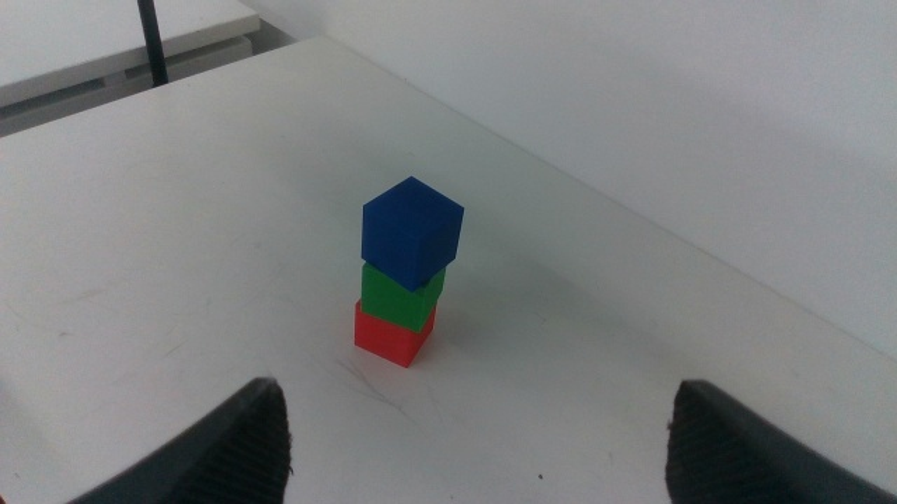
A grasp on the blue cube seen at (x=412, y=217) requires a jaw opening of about 7 centimeters.
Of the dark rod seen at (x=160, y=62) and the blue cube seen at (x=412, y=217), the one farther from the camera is the dark rod.
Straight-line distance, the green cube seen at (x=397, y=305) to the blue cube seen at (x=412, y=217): 8 centimeters.
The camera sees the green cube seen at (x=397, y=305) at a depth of 48 centimeters.
